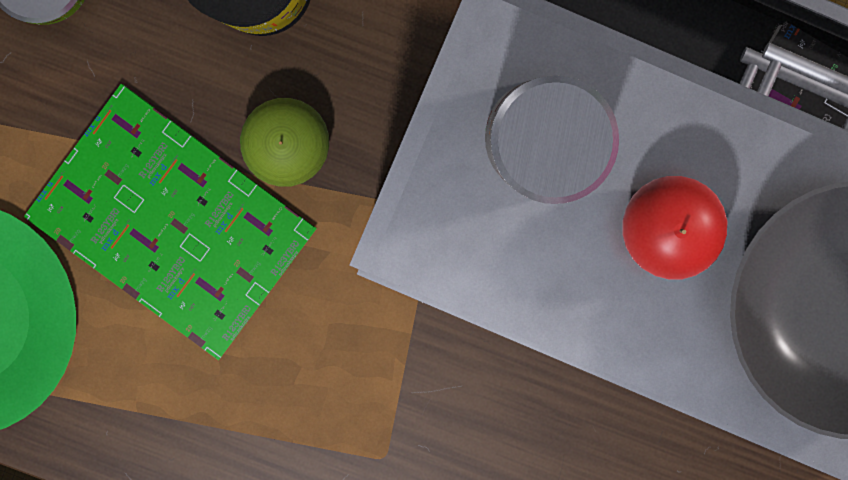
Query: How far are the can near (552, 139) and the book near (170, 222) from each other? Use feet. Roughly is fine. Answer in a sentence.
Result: My estimate is 2 ft.
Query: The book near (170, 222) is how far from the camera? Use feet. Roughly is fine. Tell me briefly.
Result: Close to 5 ft.
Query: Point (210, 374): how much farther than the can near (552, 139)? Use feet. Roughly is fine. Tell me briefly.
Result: by 2 ft
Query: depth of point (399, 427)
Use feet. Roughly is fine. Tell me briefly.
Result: Depth: 5 ft.
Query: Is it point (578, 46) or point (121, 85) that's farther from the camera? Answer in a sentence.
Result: The farther one is point (121, 85).
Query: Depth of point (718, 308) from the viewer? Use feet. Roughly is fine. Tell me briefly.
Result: Looks like 4 ft.
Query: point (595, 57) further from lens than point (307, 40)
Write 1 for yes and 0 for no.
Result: 0
